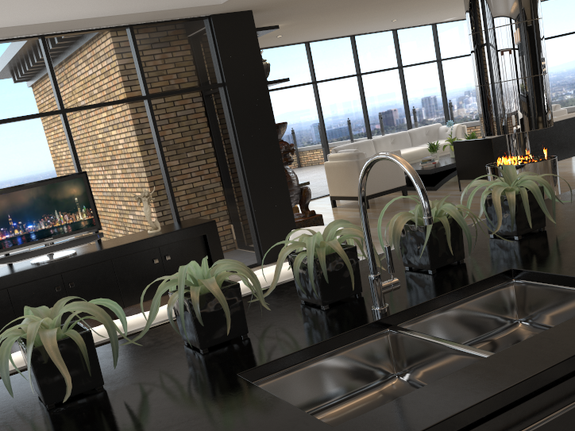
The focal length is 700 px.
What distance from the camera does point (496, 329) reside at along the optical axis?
196 centimetres

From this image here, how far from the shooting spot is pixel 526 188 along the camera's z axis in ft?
7.94

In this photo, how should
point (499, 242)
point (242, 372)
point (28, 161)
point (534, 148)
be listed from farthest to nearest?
point (534, 148) → point (28, 161) → point (499, 242) → point (242, 372)

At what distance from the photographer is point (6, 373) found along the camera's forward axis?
1.52m

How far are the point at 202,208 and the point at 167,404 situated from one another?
6.32m

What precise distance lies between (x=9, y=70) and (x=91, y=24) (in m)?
0.88

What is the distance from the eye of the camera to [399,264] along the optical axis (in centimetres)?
230

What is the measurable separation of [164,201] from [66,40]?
1.79 m

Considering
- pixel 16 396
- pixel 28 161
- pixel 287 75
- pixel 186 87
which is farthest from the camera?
pixel 287 75

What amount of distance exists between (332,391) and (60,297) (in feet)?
17.0

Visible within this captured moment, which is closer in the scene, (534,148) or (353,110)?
(534,148)

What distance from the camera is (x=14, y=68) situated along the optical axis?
686cm

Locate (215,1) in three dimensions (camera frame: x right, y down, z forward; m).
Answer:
(-0.69, -2.05, 7.08)

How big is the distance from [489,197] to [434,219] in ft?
1.19

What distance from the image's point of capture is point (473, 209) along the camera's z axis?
8.80 m

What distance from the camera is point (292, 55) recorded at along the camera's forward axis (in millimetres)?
12718

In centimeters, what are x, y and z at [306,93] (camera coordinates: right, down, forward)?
(36, -218, 1287)

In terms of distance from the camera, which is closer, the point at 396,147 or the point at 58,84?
the point at 58,84

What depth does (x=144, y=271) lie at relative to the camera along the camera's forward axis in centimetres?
675

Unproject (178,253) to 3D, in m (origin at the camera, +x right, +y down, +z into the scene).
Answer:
(-1.06, 0.38, 6.91)

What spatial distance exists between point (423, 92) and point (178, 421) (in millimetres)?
13366

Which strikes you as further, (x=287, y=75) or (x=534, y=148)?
(x=287, y=75)

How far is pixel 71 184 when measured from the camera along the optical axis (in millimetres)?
6642
